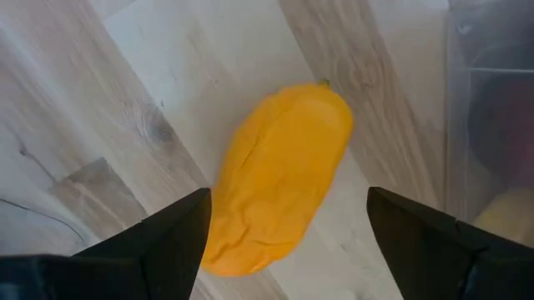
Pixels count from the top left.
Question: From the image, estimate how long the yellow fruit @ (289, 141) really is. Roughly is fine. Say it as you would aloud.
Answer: One hundred nine millimetres.

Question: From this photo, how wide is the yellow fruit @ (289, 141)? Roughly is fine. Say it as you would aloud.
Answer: Fifty-four millimetres.

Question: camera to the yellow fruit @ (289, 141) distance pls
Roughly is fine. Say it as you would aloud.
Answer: One hundred thirty millimetres.

